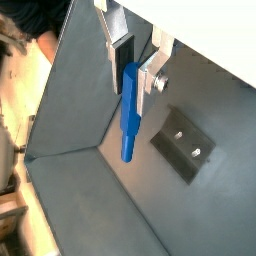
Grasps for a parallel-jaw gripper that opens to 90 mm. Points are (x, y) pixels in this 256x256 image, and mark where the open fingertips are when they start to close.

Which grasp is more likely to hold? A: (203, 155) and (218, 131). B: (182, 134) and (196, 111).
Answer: B

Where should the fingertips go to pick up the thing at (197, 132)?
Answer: [[187, 132], [195, 118]]

